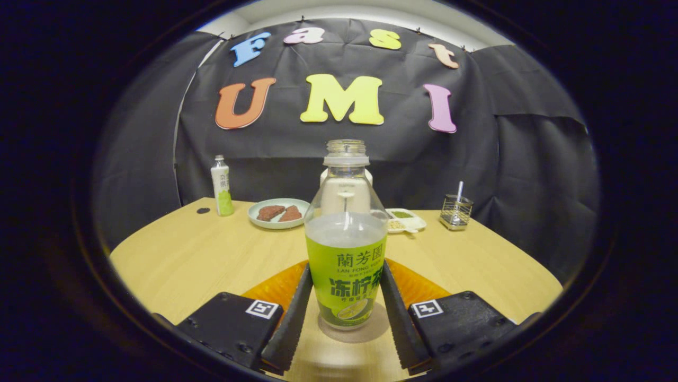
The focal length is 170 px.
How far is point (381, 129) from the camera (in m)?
0.637
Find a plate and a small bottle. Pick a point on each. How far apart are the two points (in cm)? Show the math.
Plate: at (286, 202), depth ≈ 60.5 cm
Small bottle: at (347, 216), depth ≈ 10.6 cm
Offset across the image ≈ 21.6 cm
Depth offset = 60.5 - 10.6 = 49.9 cm
Total distance = √(offset across the image² + depth offset²) = √(21.6² + 49.9²) = 54.4 cm
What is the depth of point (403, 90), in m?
0.596
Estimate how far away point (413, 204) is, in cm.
72.0
